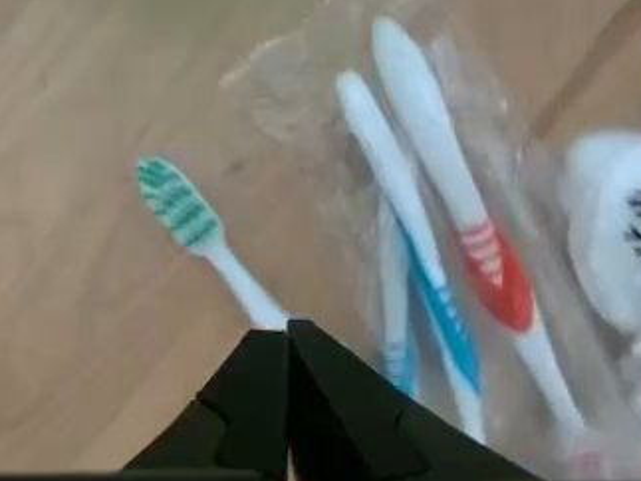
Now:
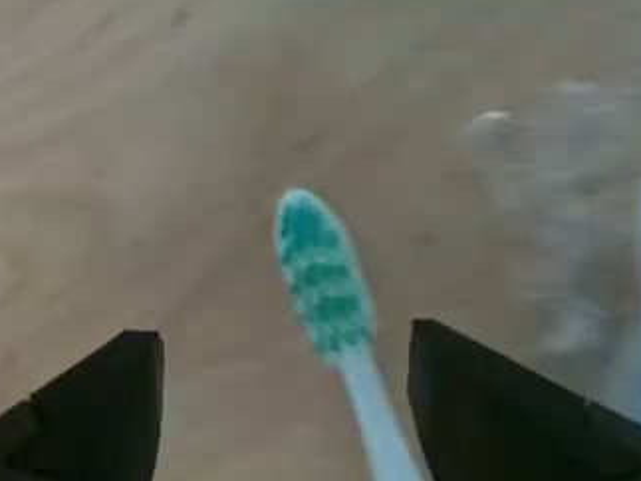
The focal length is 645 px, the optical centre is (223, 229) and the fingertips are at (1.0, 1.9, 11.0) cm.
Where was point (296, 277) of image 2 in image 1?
[159, 204]
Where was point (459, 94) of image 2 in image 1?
[214, 67]
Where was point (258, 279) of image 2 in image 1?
[139, 221]
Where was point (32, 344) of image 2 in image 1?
[4, 322]
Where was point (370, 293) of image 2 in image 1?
[209, 204]
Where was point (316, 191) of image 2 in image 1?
[156, 154]
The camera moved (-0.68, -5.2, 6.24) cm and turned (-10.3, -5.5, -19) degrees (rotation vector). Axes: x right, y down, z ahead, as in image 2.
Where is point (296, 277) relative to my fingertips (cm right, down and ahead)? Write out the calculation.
Same point in image 1: (159, 204)
Lens distortion: small
Without the rotation = (159, 204) rotated by (10.3, 5.5, 19) degrees = (251, 78)
Shift in y = 78 - 277 = -199 px
Pixels from centre = 78 - 229 = -151 px
Depth = (focal length · move down - pixels from centre · move ahead) / shift = (645 · (-5.2) - (-151) · 6.24) / (-199) = (-3354 - (-942.24)) / (-199) = -2411.76 / (-199) = 12.1 cm
Right of the camera = (x - centre x) · depth / focal length = (296 - 223) · 12.1 / 645 = 1.4 cm
Down from the camera = (y - centre y) · depth / focal length = (277 - 229) · 12.1 / 645 = 0.9 cm
Offset = (right, down, depth) - fingertips = (1.4, 0.9, 12.1) - (1.0, 1.9, 11.0) = (0.4, -1.0, 1.1) cm
If I closed now, would that point be between the fingertips? maybe
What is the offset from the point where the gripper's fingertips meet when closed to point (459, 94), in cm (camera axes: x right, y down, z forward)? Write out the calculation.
Same point in image 1: (214, 67)
Lens distortion: small
Without the rotation = (214, 67) rotated by (10.3, 5.5, 19) degrees = (354, -46)
Shift in y = -46 - 94 = -140 px
Pixels from centre = -46 - 229 = -275 px
Depth = (focal length · move down - pixels from centre · move ahead) / shift = (645 · (-5.2) - (-275) · 6.24) / (-140) = (-3354 - (-1716)) / (-140) = -1638 / (-140) = 11.7 cm
Right of the camera = (x - centre x) · depth / focal length = (459 - 223) · 11.7 / 645 = 4.3 cm
Down from the camera = (y - centre y) · depth / focal length = (94 - 229) · 11.7 / 645 = -2.4 cm
Offset = (right, down, depth) - fingertips = (4.3, -2.4, 11.7) - (1.0, 1.9, 11.0) = (3.3, -4.3, 0.7) cm
If I closed now, would that point be between the fingertips? no
